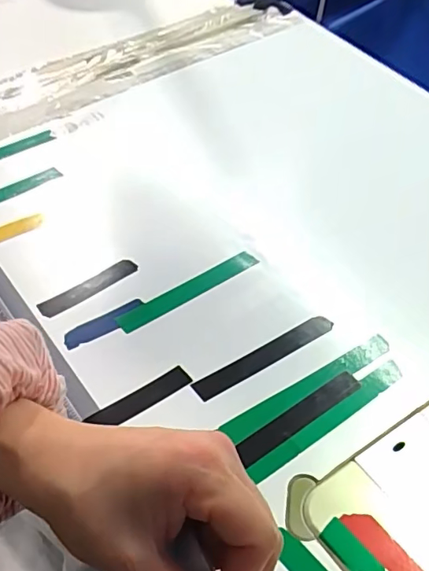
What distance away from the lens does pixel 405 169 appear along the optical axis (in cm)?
66.5

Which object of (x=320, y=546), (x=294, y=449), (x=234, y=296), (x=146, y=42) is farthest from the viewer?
(x=146, y=42)

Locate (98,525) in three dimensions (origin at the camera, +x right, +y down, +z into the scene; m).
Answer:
(-0.045, 0.093, 0.181)

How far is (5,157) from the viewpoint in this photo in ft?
1.75

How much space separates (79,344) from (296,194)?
1.416ft

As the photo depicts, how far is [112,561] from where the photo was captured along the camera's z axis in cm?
17.9

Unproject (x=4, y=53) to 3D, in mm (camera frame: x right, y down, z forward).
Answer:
(-288, -299, 781)

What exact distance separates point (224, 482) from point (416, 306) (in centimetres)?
55.2

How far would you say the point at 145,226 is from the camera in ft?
2.29

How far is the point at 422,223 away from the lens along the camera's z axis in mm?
660

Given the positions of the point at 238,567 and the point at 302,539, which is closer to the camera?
the point at 238,567

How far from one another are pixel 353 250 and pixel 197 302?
0.37 m

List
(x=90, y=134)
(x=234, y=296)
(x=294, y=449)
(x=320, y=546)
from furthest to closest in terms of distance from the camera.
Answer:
(x=90, y=134)
(x=234, y=296)
(x=294, y=449)
(x=320, y=546)

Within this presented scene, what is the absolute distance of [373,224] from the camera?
27.66 inches

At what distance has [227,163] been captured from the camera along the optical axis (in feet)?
2.31

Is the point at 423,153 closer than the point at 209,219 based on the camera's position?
Yes

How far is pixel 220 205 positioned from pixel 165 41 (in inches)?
7.49

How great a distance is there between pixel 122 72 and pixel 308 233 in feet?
0.98

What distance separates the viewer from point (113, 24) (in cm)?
76.6

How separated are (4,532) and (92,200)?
1.273 feet

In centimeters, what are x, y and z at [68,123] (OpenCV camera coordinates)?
(-15.1, -15.6, 57.3)

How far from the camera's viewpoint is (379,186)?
2.277ft

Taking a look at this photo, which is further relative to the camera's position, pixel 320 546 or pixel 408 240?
pixel 408 240
